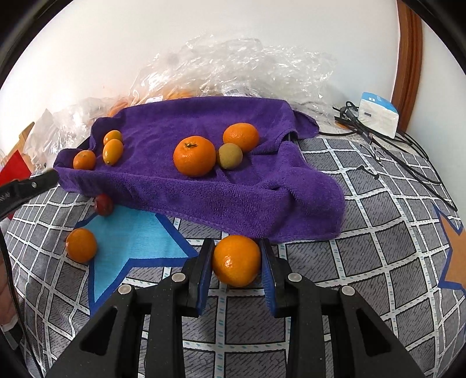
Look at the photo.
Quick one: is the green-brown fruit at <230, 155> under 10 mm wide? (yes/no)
no
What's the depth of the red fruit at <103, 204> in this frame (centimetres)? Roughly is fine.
15 cm
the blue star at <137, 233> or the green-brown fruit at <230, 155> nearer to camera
the blue star
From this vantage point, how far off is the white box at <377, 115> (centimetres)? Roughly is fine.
24 cm
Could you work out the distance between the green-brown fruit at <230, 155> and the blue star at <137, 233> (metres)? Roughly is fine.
0.11 m
